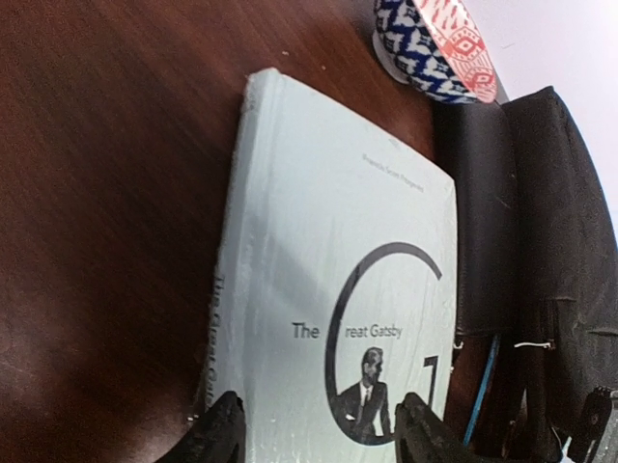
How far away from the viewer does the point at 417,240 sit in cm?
16.4

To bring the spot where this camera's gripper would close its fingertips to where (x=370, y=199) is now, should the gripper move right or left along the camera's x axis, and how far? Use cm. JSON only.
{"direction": "right", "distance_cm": 2.2}

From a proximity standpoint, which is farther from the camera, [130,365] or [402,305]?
[402,305]

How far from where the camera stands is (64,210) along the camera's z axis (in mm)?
82

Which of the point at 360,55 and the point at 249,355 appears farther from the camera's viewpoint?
the point at 360,55

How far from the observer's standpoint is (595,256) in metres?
0.236

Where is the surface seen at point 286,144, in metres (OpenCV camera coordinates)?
(-0.011, -0.035, 0.115)

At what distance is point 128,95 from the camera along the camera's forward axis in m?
0.097

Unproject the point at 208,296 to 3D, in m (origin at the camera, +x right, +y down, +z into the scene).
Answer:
(-0.040, 0.020, 0.113)

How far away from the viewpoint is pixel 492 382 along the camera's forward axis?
274mm

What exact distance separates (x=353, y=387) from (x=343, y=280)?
4.6 cm

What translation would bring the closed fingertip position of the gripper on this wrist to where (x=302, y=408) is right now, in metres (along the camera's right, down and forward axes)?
(-0.006, 0.009, 0.016)

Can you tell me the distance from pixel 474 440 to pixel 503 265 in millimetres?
177

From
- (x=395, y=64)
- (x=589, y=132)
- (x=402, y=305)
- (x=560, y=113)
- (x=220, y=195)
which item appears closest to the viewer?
(x=220, y=195)

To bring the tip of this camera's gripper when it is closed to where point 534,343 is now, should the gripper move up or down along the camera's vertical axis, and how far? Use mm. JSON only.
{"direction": "down", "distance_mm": 30}

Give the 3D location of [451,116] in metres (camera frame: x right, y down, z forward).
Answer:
(0.104, -0.097, 0.225)

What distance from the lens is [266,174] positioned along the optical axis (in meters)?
0.109

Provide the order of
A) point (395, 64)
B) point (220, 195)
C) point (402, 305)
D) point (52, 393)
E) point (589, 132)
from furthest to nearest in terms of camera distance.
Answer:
point (589, 132) > point (395, 64) > point (402, 305) > point (220, 195) > point (52, 393)

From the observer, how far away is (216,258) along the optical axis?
0.382 ft

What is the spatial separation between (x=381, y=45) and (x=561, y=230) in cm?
21.3

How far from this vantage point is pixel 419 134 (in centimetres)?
21.7

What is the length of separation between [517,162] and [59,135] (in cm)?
35.0

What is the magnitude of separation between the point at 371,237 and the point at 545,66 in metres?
0.512

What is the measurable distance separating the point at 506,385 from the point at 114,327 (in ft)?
1.205

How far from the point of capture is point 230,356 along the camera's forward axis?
0.308 ft

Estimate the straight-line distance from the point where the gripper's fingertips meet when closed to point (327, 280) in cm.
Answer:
4.8

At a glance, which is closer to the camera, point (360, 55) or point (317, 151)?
point (317, 151)
